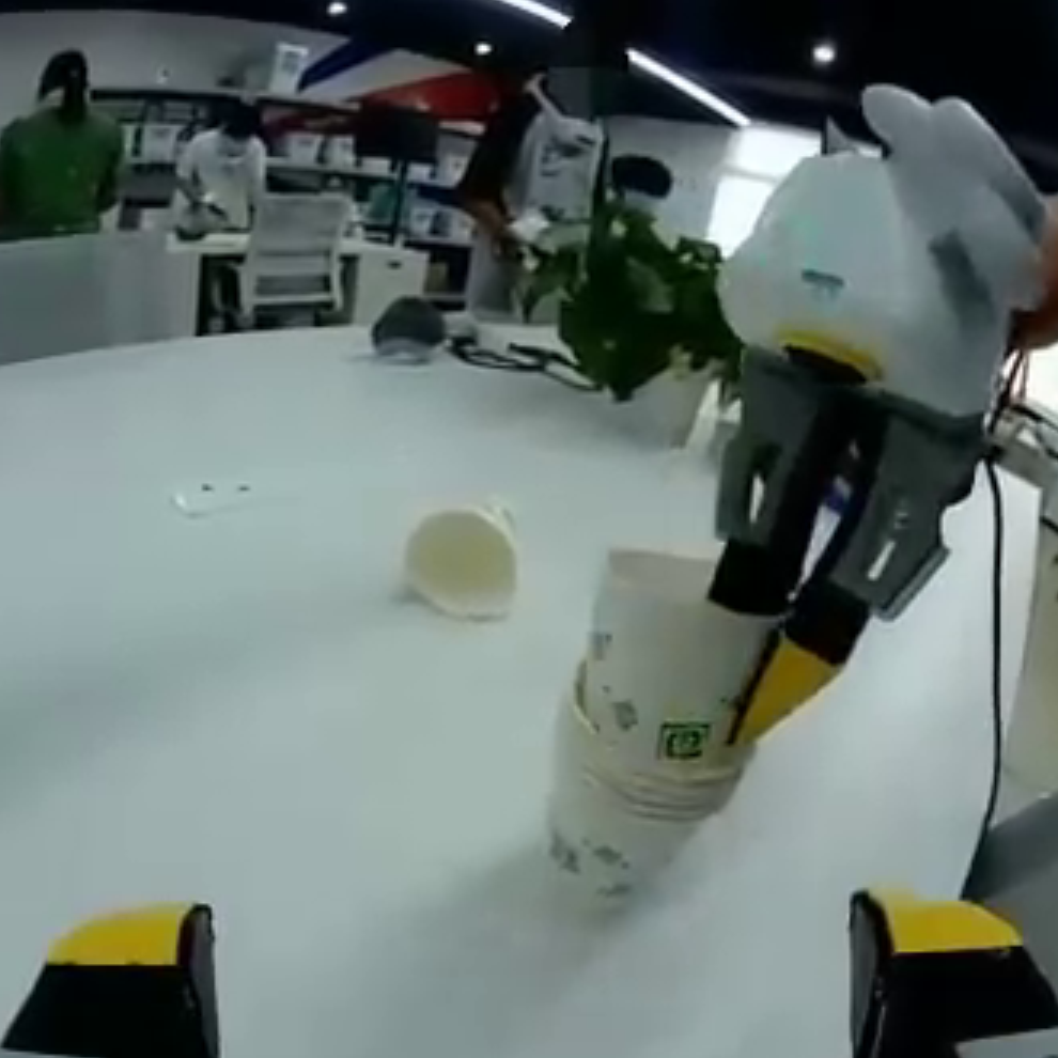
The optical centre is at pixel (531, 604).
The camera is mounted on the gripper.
<question>Please state where the white paper cup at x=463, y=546 is relative to the camera as three numbers (x, y, z) in mm, using axes x right, y down, z forward.</question>
<answer>[-39, -27, 431]</answer>
<question>x, y, z in mm of the leafy plant relative to the camera (x right, y down, z forward)?</question>
<answer>[142, -332, 759]</answer>
